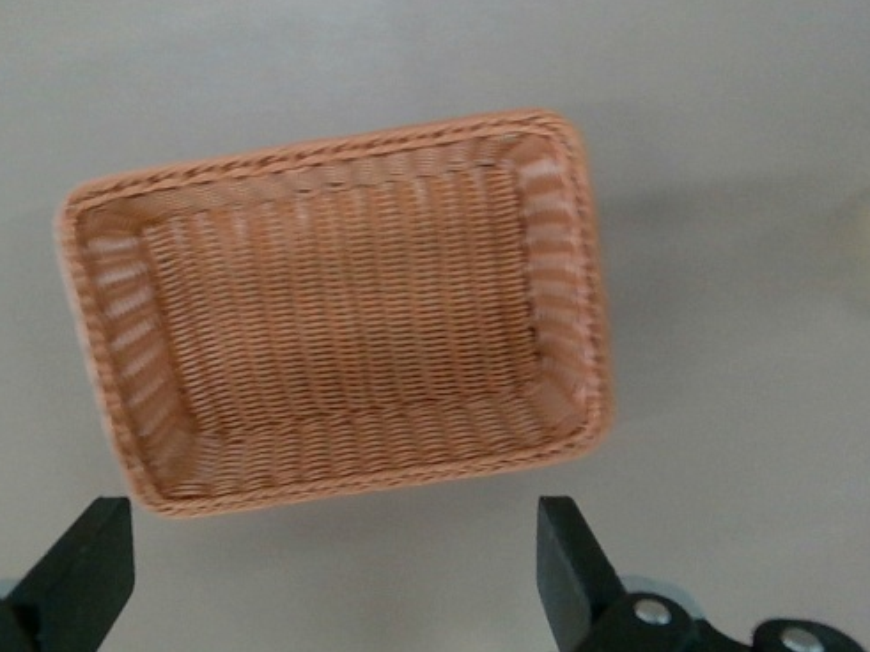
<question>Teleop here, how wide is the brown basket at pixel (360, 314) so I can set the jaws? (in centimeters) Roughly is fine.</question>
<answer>The true width of the brown basket at pixel (360, 314) is 24 centimeters.</answer>
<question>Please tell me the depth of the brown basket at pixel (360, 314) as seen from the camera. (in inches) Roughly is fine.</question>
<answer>The brown basket at pixel (360, 314) sits 20 inches from the camera.</answer>
